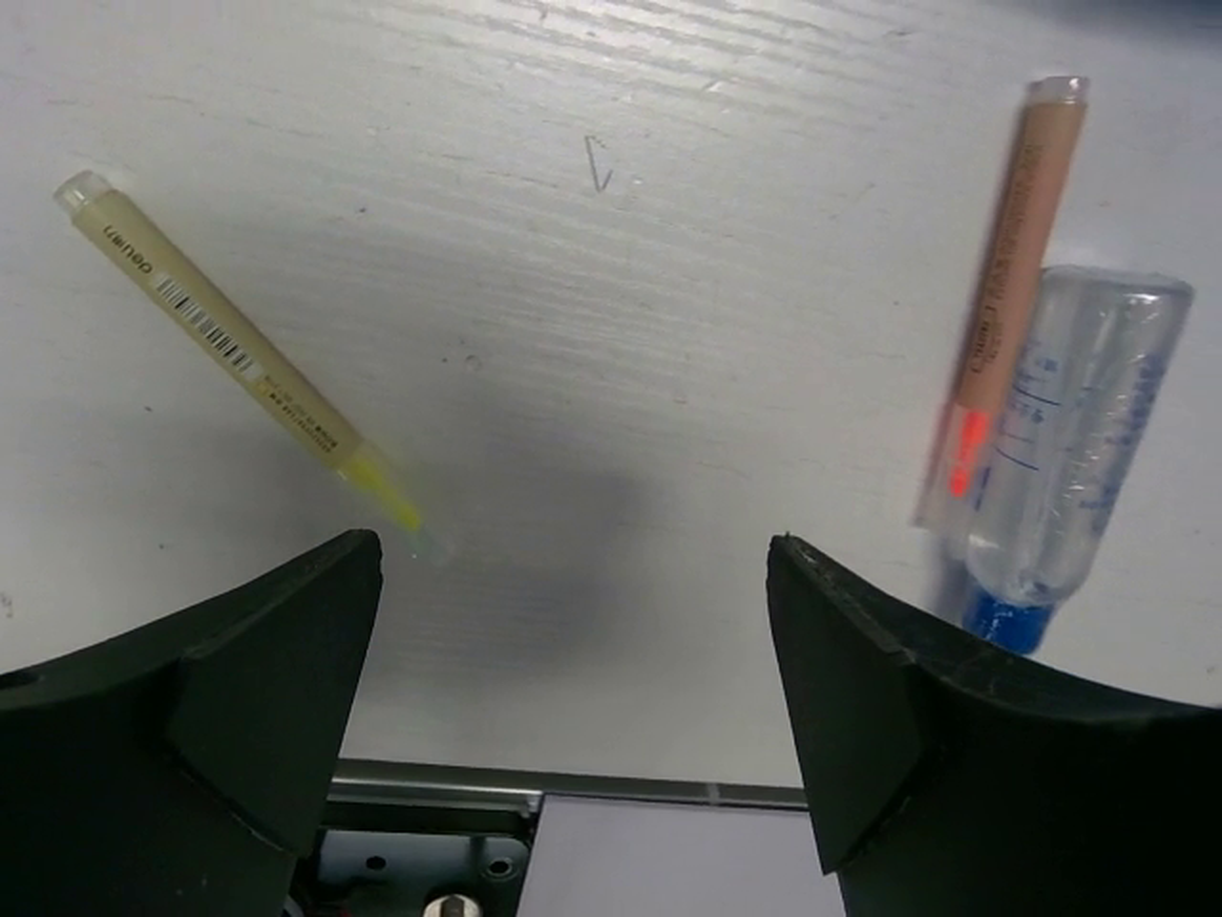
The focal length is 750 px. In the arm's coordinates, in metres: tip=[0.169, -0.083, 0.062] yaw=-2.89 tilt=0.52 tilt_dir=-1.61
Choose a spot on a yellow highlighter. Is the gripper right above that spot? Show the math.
Yellow highlighter: at (104, 211)
Where the gripper would land: (545, 453)
Gap right in the picture: about -0.092 m
Gap up in the picture: about 0.064 m
Picture right, in the arm's axes = (cos(yaw), sin(yaw)) = (cos(-2.89), sin(-2.89)) = (-0.969, -0.249)
Picture up, in the arm's axes = (-sin(yaw), cos(yaw)) = (0.249, -0.969)
Move = gap right * picture right + gap up * picture up = -0.092 * (-0.969, -0.249) + 0.064 * (0.249, -0.969) = (0.105, -0.039) m
Target = tip + move = (0.169, -0.083) + (0.105, -0.039) = (0.274, -0.122) m
Length of the move = sqrt(0.105^2 + (-0.039)^2) = 0.112 m
Lined up (within 0.02 m)? 0.112 >= 0.02, so no
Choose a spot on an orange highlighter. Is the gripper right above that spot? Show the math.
Orange highlighter: at (1054, 109)
Where the gripper would land: (545, 453)
Gap right in the picture: about 0.121 m
Gap up in the picture: about 0.084 m
Picture right, in the arm's axes = (cos(yaw), sin(yaw)) = (cos(-2.89), sin(-2.89)) = (-0.969, -0.249)
Picture up, in the arm's axes = (-sin(yaw), cos(yaw)) = (0.249, -0.969)
Move = gap right * picture right + gap up * picture up = 0.121 * (-0.969, -0.249) + 0.084 * (0.249, -0.969) = (-0.096, -0.112) m
Target = tip + move = (0.169, -0.083) + (-0.096, -0.112) = (0.073, -0.195) m
Length of the move = sqrt((-0.096)^2 + (-0.112)^2) = 0.148 m
Lined up (within 0.02 m)? 0.148 >= 0.02, so no
